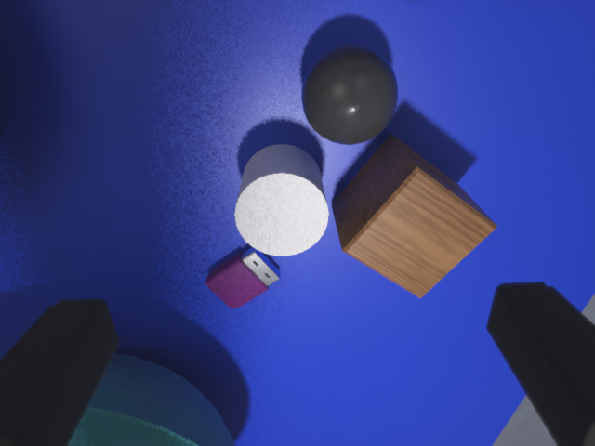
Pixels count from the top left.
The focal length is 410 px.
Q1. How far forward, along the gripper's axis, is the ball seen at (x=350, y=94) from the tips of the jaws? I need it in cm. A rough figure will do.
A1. roughly 10 cm

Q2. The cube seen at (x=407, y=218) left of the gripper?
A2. no

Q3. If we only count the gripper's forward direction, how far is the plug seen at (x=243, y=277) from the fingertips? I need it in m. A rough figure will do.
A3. roughly 0.13 m

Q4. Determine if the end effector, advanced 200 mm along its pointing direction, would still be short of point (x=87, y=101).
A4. no

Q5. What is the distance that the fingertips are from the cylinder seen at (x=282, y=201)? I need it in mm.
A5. roughly 108 mm

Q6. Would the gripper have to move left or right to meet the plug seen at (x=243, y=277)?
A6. left

